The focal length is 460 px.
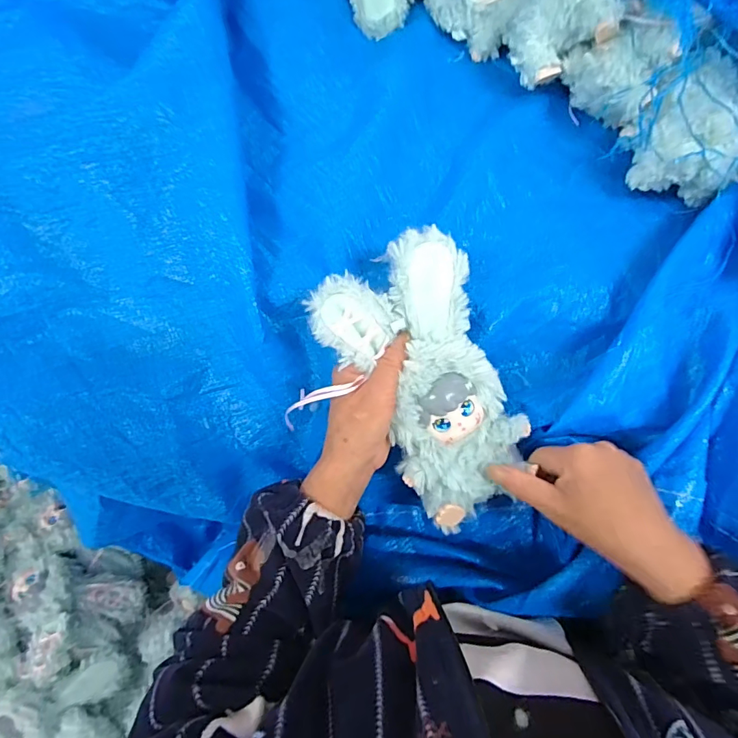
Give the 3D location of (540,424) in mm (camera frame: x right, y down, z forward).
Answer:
(145, 47, 386)

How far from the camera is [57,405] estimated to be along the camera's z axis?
1.146 feet

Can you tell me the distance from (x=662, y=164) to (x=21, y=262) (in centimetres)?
53.4

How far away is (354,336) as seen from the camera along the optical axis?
1.138 ft

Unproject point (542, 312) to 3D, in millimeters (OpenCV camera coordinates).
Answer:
(154, -50, 403)

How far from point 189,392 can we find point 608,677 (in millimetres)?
380

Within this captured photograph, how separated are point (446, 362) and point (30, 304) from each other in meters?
0.324

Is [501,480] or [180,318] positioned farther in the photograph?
[180,318]

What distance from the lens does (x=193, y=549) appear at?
64.5 cm

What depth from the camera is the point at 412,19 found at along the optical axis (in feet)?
1.676

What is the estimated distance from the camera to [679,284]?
0.383 meters

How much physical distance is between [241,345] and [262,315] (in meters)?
0.041

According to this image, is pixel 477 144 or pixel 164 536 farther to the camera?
pixel 164 536

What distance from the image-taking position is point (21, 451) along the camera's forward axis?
0.338 meters

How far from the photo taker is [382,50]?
504 millimetres

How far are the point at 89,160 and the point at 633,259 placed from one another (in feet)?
1.556

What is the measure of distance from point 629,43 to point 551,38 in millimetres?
68

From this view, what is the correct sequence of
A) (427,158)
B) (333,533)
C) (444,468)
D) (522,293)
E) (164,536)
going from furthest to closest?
(164,536)
(427,158)
(522,293)
(444,468)
(333,533)

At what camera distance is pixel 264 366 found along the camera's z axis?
42.4cm

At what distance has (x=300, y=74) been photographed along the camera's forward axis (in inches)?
18.85

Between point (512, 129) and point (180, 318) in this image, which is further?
point (512, 129)

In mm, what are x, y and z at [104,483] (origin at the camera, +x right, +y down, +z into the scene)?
(-213, 92, 367)

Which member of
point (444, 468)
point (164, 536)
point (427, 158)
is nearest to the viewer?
point (444, 468)
